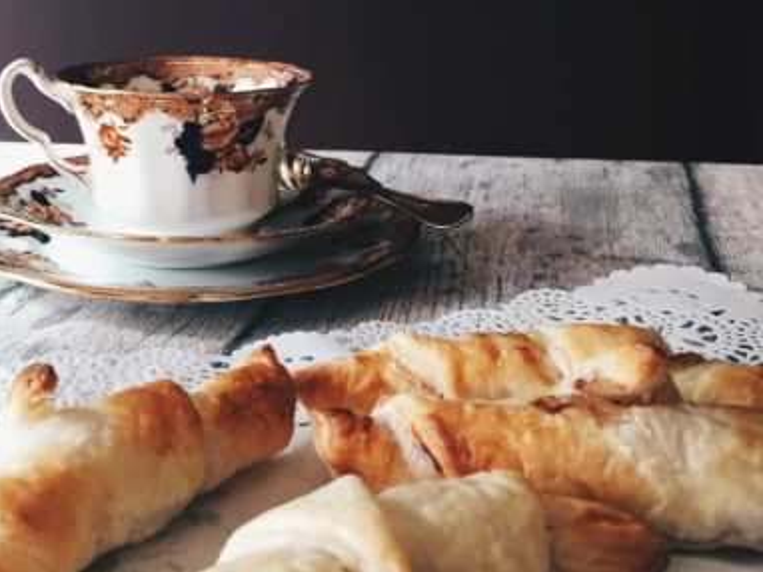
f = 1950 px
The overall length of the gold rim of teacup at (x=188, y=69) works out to 0.089 m.
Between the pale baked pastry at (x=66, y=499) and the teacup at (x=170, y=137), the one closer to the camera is the pale baked pastry.
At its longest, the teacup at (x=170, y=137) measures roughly 0.091 m.
